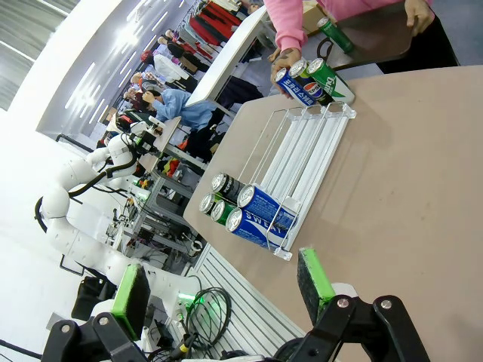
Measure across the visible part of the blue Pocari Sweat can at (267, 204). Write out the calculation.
Actual size ~ 4.6 cm
Opposite edges: (261, 217), (271, 197)
Apparent size = sqrt((271 - 261)**2 + (217 - 197)**2) = 22 px
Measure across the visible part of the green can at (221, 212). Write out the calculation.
Actual size ~ 5.0 cm
Opposite edges: (217, 222), (227, 202)
Apparent size = sqrt((227 - 217)**2 + (222 - 202)**2) = 22 px
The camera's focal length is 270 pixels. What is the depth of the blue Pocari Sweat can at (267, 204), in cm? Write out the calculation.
Distance from the camera = focal length * actual size / apparent size = 270 * 4.6 / 22 = 56.5 cm
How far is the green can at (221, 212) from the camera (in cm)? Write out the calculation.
Distance from the camera = focal length * actual size / apparent size = 270 * 5.0 / 22 = 61.4 cm
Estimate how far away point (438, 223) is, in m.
0.341
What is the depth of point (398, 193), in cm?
42.6
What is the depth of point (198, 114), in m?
2.800
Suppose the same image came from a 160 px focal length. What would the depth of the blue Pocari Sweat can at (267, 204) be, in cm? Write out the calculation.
Distance from the camera = focal length * actual size / apparent size = 160 * 4.6 / 22 = 33.5 cm
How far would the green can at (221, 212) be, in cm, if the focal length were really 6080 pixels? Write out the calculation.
Distance from the camera = focal length * actual size / apparent size = 6080 * 5.0 / 22 = 1381.8 cm
